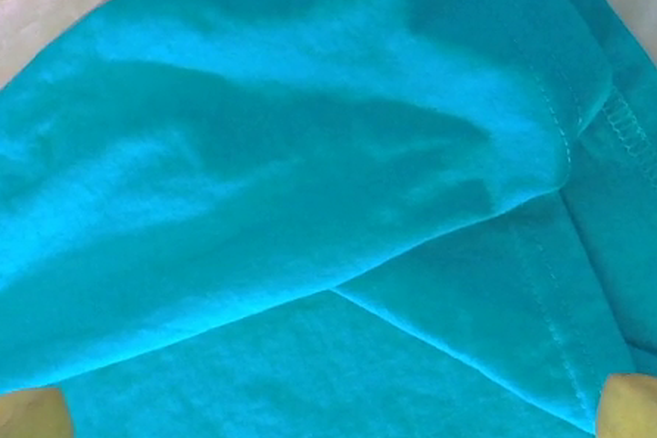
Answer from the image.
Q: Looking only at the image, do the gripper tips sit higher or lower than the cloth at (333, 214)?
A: lower
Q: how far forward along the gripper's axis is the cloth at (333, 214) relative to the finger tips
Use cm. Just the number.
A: 8.8
